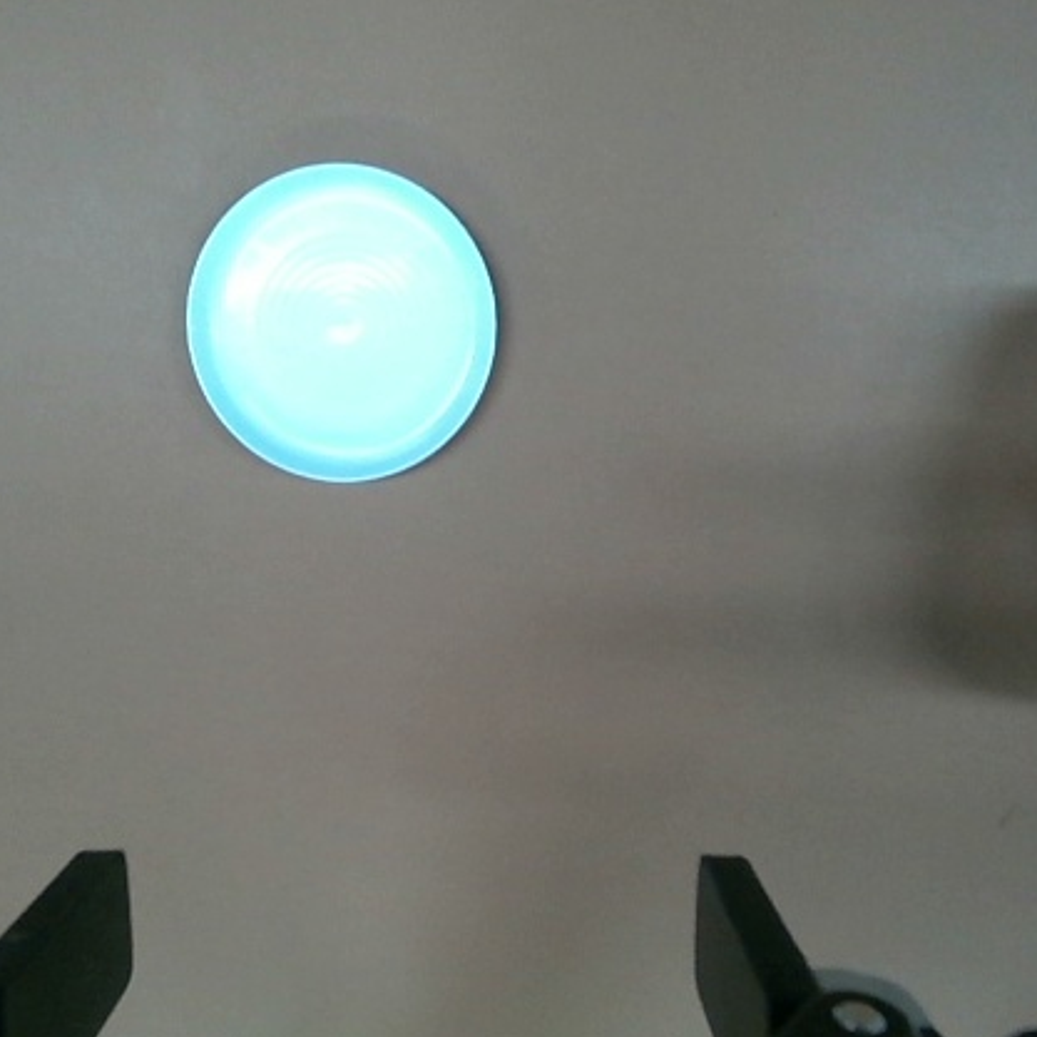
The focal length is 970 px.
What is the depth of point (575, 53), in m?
0.552
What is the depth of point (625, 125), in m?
0.559
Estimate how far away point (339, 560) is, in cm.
61.7
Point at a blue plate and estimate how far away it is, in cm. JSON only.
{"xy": [341, 324], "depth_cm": 58.0}
